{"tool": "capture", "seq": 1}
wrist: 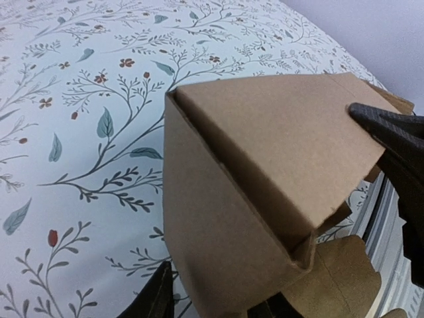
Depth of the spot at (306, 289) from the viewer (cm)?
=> 14.5 centimeters
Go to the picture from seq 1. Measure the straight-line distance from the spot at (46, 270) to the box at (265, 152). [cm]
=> 14.5 centimeters
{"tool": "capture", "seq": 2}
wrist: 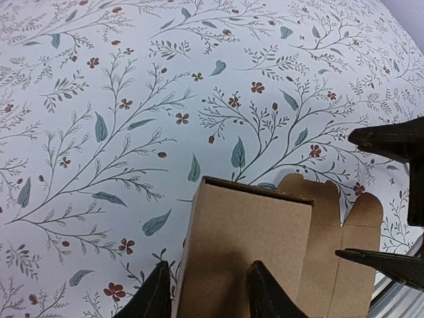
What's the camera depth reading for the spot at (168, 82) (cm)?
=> 23.4 centimeters
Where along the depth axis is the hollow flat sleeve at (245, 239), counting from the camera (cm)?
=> 9.9 centimeters
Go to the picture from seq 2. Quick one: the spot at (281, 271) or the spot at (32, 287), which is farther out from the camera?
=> The spot at (32, 287)
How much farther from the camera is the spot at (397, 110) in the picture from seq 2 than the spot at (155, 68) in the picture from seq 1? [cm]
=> 5.3 centimeters
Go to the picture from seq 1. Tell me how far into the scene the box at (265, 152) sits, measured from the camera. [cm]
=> 5.5 centimeters
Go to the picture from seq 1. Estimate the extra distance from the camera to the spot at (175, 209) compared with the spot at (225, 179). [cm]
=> 3.9 centimeters
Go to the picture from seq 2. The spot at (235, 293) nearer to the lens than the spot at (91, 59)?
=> Yes
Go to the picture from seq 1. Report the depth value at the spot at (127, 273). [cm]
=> 12.0 centimeters
